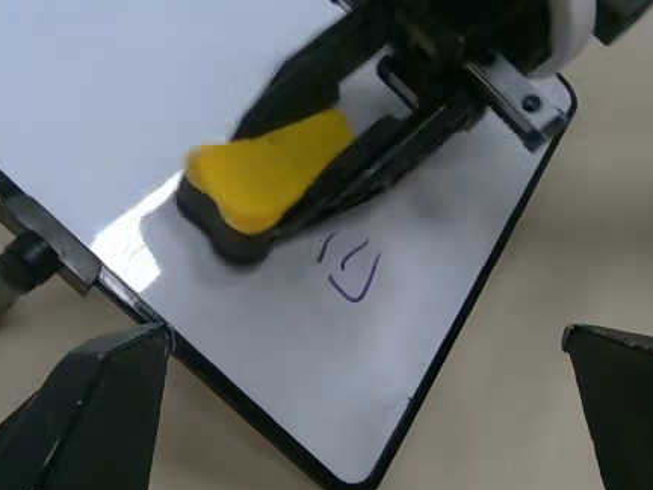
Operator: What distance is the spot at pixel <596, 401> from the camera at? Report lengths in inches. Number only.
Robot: 4
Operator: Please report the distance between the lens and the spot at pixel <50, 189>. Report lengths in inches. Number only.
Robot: 7
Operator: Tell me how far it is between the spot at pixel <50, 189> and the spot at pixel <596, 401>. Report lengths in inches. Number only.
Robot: 6
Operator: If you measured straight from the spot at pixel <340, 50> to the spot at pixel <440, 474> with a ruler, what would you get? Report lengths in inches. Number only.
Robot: 6
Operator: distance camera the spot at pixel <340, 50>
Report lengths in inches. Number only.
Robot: 7
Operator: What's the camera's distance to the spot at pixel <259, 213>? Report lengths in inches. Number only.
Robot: 7
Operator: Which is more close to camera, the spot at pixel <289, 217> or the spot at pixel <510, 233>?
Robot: spot at pixel <289, 217>
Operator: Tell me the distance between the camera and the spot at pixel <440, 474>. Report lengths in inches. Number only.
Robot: 8
